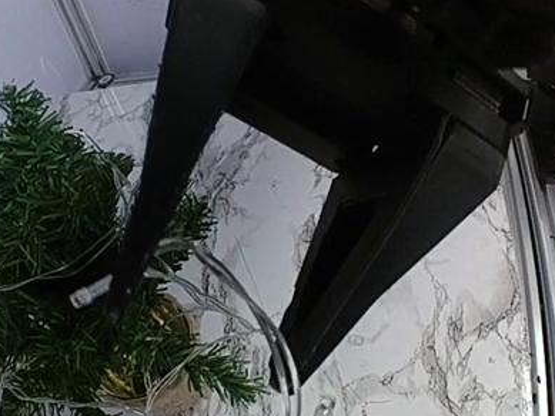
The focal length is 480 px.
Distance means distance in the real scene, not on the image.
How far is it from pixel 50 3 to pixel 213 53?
0.83 m

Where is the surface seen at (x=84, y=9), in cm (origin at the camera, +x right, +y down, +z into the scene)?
(-35.6, -36.9, 79.3)

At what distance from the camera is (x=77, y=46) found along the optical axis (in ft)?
2.73

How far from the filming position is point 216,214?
551 mm

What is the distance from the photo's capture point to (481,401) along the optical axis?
355 mm

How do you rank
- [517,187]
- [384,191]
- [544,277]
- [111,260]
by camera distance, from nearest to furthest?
[384,191] → [111,260] → [544,277] → [517,187]

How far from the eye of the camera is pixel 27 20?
2.292ft

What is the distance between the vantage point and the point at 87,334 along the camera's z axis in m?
0.23

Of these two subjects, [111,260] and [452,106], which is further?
[111,260]

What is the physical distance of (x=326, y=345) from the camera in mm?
114

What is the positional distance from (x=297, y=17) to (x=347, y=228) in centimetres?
6.9

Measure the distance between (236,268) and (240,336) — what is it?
80 mm

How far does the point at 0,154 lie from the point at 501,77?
24.0 centimetres

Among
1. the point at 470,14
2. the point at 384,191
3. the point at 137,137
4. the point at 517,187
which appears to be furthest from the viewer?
the point at 137,137

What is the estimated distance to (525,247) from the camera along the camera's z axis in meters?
0.45

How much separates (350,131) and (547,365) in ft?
1.13

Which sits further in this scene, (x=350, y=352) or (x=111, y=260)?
(x=350, y=352)

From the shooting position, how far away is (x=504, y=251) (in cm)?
44.6

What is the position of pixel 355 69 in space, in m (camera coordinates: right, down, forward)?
(0.018, -0.032, 0.107)

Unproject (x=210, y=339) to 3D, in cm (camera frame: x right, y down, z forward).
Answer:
(-6.4, 12.5, 44.5)

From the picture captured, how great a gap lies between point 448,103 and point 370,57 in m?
0.02

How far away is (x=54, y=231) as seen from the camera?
22.9 cm

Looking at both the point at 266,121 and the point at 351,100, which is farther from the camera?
the point at 266,121
